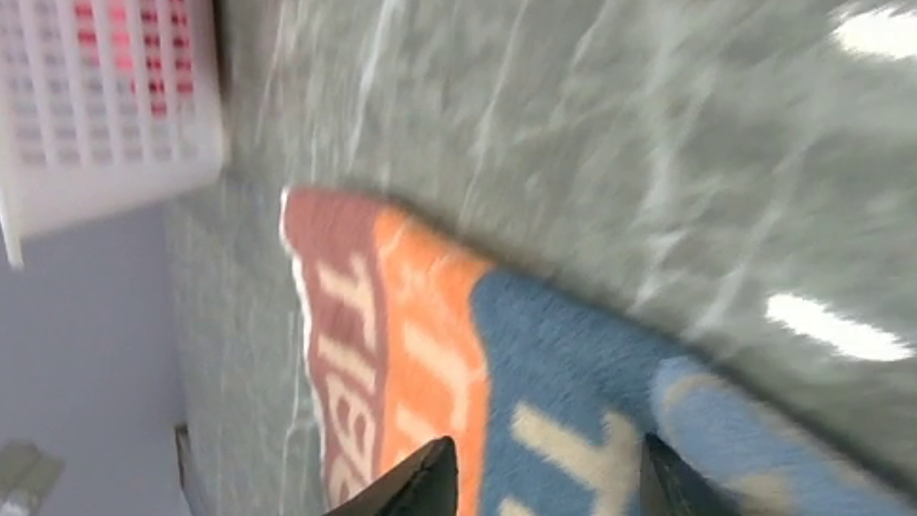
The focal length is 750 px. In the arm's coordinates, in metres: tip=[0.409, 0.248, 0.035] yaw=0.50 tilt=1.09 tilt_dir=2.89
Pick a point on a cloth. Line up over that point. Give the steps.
Cloth: at (432, 341)
Spot straight below the gripper: (607, 443)
Error right in the image ≈ -0.073 m
Error up in the image ≈ 0.010 m
Image right, in the arm's axes = (cos(yaw), sin(yaw)) = (cos(0.50), sin(0.50)) = (0.878, 0.479)
Image up, in the arm's axes = (-sin(yaw), cos(yaw)) = (-0.479, 0.878)
Move = error right × image right + error up × image up = -0.073 × (0.878, 0.479) + 0.010 × (-0.479, 0.878) = (-0.069, -0.026) m
New position = tip + move = (0.409, 0.248) + (-0.069, -0.026) = (0.340, 0.222) m
Distance to move = √((-0.069)² + (-0.026)²) = 0.074 m
Lined up to begin with (within 0.02 m)? 0.074 ≥ 0.02, so no
